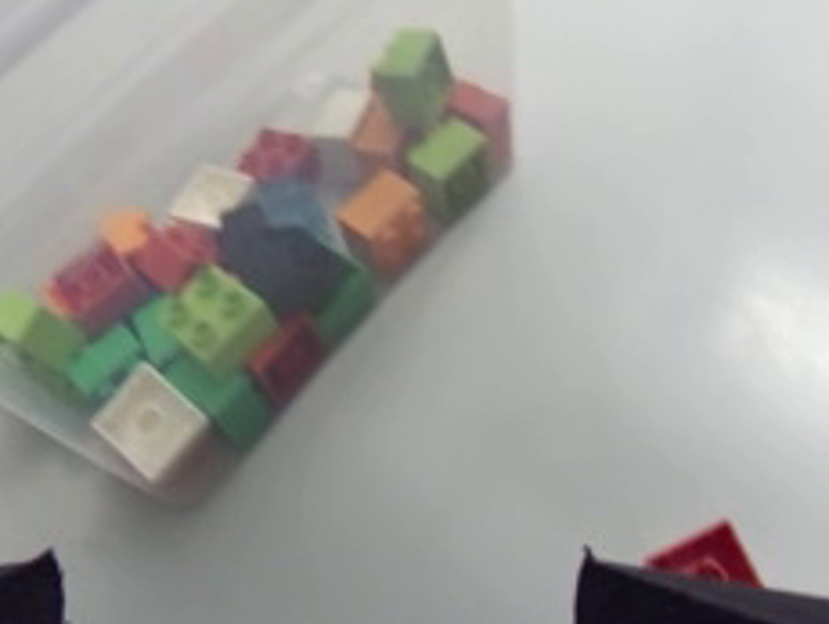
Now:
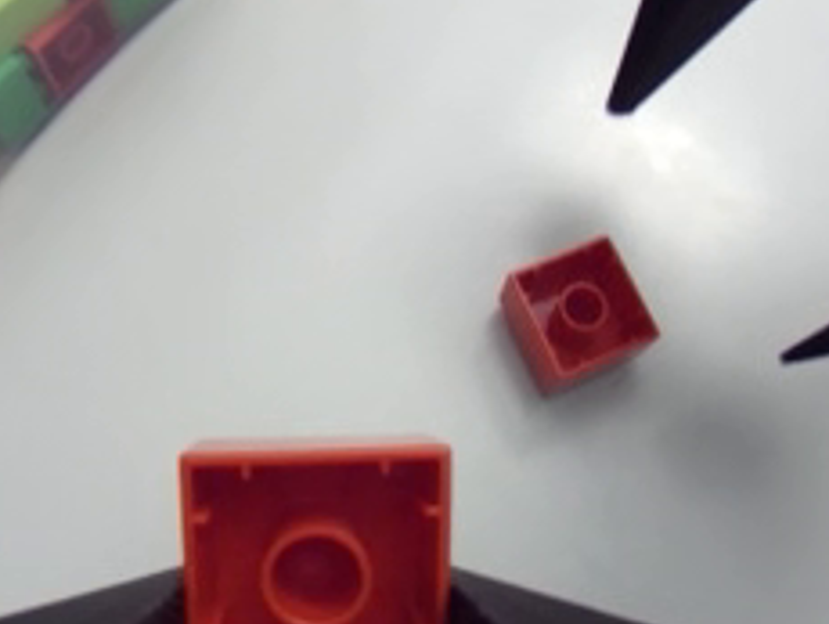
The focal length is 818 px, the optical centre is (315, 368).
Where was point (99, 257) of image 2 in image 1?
[320, 541]
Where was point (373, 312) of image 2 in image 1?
[549, 582]
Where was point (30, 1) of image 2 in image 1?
[250, 333]
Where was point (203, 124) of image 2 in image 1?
[403, 423]
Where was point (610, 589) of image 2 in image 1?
out of view
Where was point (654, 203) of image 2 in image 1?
[787, 461]
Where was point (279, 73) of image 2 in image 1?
[464, 374]
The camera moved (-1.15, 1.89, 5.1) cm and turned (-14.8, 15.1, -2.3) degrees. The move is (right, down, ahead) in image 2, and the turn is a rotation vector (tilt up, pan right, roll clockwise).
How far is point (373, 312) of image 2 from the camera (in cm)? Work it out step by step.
Same point in image 1: (549, 582)
Lens distortion: too large to triangulate
Depth by eye ≈ 23.3 cm
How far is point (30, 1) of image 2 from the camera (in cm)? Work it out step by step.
Same point in image 1: (250, 333)
Lens distortion: too large to triangulate
Depth by eye ≈ 21.5 cm
